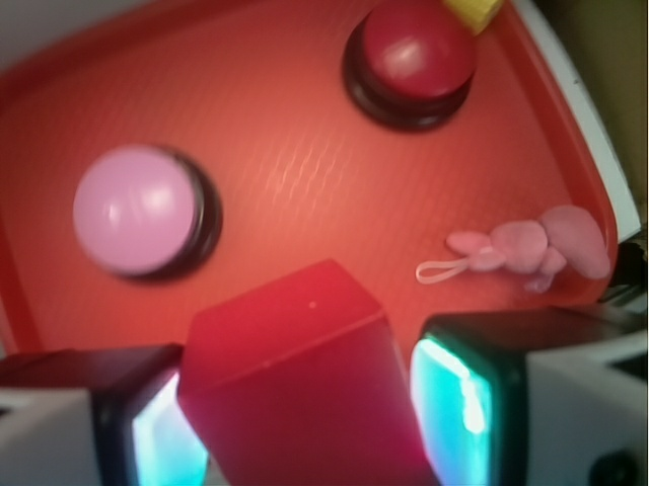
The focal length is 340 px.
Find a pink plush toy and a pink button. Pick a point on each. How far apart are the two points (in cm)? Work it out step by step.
Pink plush toy: pixel (537, 248), depth ≈ 19.1 cm
Pink button: pixel (136, 197), depth ≈ 18.5 cm
Difference in the image plane ≈ 23.4 cm
Depth difference = 19.1 − 18.5 = 0.6 cm
Distance = √(difference in the image plane² + depth difference²) = √(23.4² + 0.6²) = 23.4 cm
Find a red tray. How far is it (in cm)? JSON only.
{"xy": [228, 81], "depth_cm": 22.5}
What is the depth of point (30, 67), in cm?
21.8
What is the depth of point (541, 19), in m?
0.24
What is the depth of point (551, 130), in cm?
22.5
